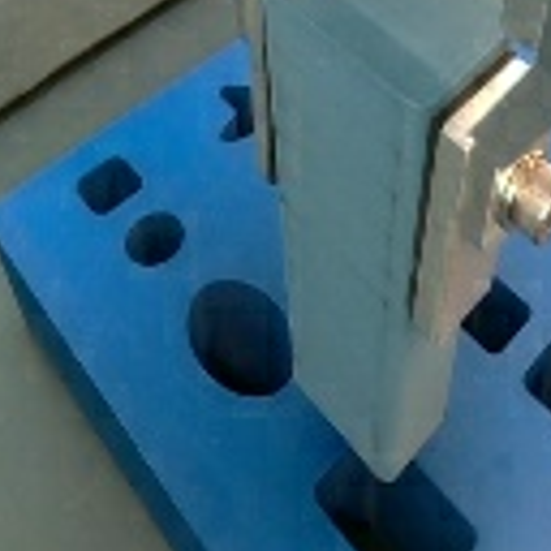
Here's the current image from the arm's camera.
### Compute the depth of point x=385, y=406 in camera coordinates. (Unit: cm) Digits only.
16.4

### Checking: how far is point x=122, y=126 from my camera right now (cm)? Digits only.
30.0

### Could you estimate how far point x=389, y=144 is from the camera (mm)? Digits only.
122

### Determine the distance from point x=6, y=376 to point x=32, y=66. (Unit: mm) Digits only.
162

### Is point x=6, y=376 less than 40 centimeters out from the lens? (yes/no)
yes

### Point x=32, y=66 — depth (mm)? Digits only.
401

